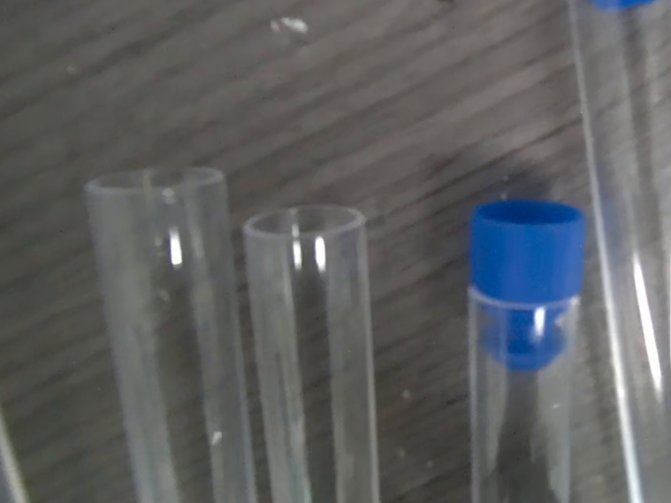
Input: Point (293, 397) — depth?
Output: approx. 9.5cm
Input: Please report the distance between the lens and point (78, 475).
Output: approx. 10.3cm
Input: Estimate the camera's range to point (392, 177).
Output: approx. 8.5cm
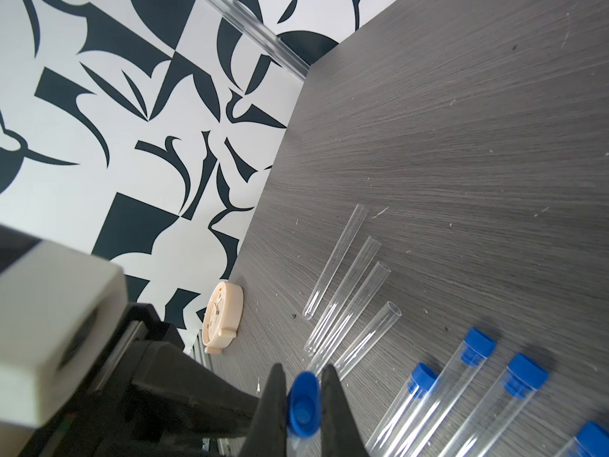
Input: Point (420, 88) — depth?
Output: approx. 30.3cm
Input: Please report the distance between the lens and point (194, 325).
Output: approx. 69.7cm
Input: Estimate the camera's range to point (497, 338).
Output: approx. 16.1cm
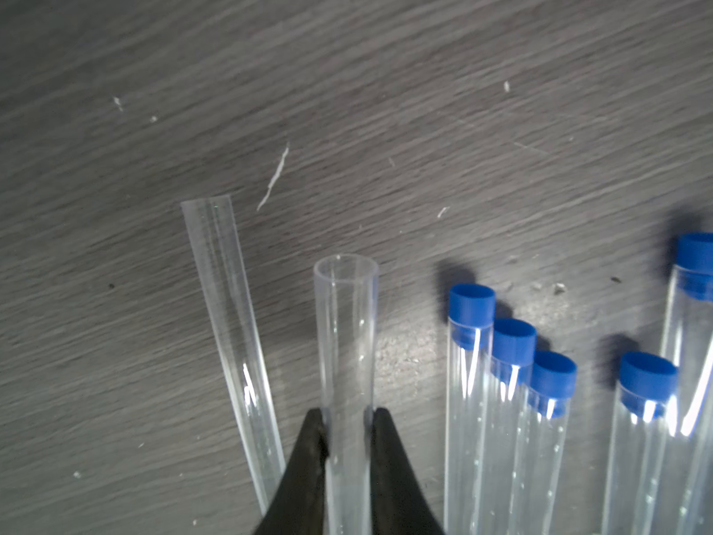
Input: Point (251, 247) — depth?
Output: approx. 10.9cm
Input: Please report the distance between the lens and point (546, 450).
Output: approx. 13.8cm
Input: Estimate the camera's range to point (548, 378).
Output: approx. 11.4cm
